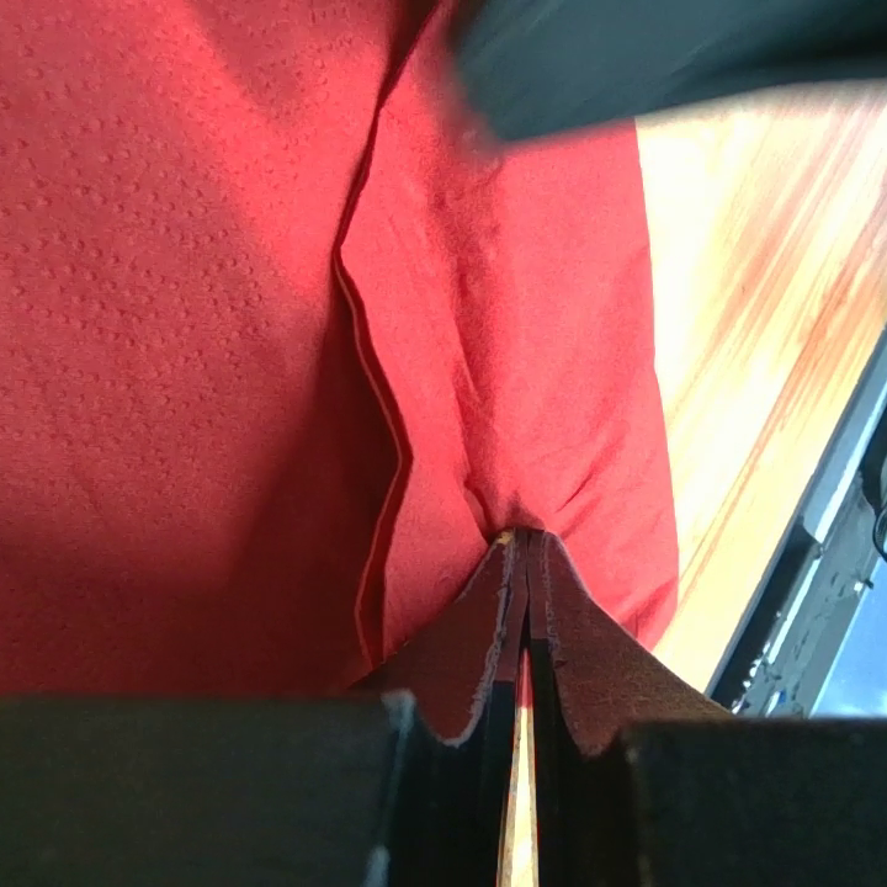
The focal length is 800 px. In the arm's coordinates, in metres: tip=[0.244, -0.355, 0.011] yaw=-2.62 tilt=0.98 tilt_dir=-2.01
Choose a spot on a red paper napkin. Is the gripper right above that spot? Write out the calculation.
Red paper napkin: pixel (218, 343)
Spot straight below the gripper: (524, 552)
Error right in the image ≈ -0.054 m
Error up in the image ≈ 0.050 m
Image right, in the arm's axes = (cos(yaw), sin(yaw)) = (cos(-2.62), sin(-2.62)) = (-0.867, -0.498)
Image up, in the arm's axes = (-sin(yaw), cos(yaw)) = (0.498, -0.867)
Move = error right × image right + error up × image up = -0.054 × (-0.867, -0.498) + 0.050 × (0.498, -0.867) = (0.072, -0.016) m
Goal = tip + move = (0.244, -0.355) + (0.072, -0.016) = (0.316, -0.371) m
Length of the move = √(0.072² + (-0.016)²) = 0.074 m
Lined up (within 0.02 m)? 0.074 ≥ 0.02, so no
